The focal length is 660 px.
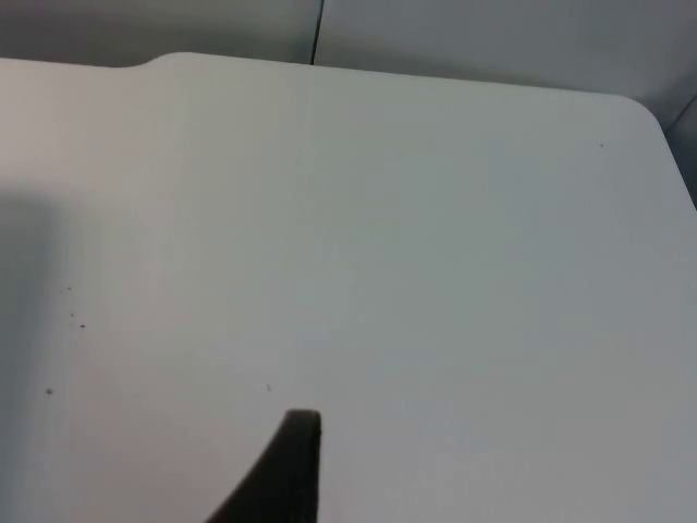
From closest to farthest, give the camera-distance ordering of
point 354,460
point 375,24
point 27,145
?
point 354,460, point 27,145, point 375,24

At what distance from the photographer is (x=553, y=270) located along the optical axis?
546 mm

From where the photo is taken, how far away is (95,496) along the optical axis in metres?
0.387

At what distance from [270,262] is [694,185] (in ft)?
1.717

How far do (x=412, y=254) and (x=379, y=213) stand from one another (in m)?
0.047

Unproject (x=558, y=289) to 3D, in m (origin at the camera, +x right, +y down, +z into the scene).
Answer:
(0.169, 0.007, 0.536)

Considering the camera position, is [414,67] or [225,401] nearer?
[225,401]

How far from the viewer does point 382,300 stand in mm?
500

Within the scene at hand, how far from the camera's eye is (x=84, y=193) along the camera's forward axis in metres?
0.507

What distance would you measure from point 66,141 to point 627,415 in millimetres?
476

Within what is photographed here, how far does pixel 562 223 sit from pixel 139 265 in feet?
1.153

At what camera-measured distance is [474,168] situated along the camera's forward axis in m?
0.597

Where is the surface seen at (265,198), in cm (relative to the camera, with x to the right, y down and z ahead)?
(-6.6, -6.6, 53.5)

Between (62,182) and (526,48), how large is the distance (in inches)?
17.51

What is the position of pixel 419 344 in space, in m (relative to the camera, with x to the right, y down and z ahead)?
(0.053, 0.047, 0.483)

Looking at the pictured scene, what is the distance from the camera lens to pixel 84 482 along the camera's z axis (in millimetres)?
391

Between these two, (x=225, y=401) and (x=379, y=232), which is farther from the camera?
(x=379, y=232)

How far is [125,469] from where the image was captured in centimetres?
39.9

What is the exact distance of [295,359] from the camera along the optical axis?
45.9 cm

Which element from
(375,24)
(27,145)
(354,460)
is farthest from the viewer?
(375,24)

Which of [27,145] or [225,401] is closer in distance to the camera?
[225,401]

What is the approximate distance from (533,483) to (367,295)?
17.3 cm

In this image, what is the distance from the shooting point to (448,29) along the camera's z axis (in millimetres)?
635
